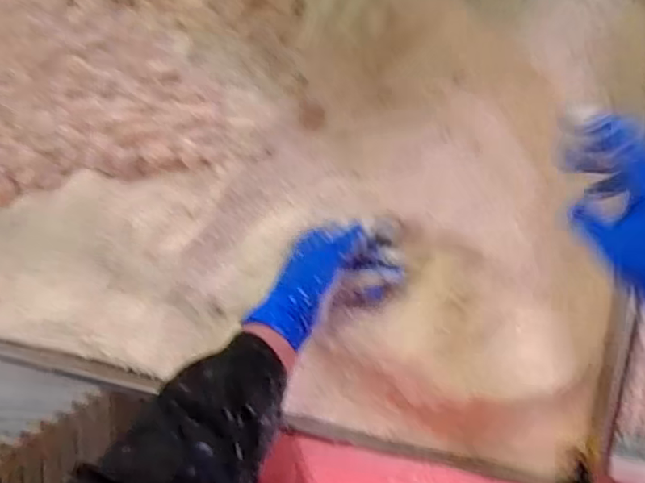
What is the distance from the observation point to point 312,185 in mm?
543

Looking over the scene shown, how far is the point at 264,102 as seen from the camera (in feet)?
1.74

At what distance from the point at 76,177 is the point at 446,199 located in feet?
1.25

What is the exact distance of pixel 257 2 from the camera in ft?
1.73

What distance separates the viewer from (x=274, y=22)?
52.7cm

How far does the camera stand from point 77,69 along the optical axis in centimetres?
54.2

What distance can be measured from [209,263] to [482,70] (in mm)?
329

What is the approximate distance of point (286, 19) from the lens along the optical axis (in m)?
0.53

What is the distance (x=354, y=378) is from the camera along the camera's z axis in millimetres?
517

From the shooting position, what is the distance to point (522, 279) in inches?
20.83

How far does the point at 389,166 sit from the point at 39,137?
36.7 cm

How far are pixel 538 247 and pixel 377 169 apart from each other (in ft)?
0.55

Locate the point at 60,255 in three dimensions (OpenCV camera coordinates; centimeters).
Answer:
(-27.6, 1.4, 55.9)

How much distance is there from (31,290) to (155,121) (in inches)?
8.77

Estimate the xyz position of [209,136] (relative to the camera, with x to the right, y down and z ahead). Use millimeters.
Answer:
(-113, -105, 533)

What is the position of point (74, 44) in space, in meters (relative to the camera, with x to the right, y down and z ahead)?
(-0.257, -0.204, 0.538)

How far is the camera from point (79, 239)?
1.814 ft

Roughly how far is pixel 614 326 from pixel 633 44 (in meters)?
0.25
